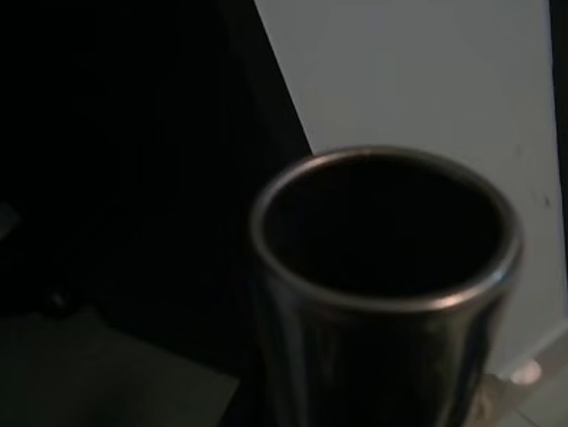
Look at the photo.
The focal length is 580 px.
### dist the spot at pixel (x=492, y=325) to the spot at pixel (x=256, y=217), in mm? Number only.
28

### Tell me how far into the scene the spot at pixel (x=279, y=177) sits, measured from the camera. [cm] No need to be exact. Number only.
7

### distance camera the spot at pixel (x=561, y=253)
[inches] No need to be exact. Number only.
26

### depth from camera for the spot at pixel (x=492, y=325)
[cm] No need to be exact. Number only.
6

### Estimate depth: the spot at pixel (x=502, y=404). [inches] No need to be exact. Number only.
30

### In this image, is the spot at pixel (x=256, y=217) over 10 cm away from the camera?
no

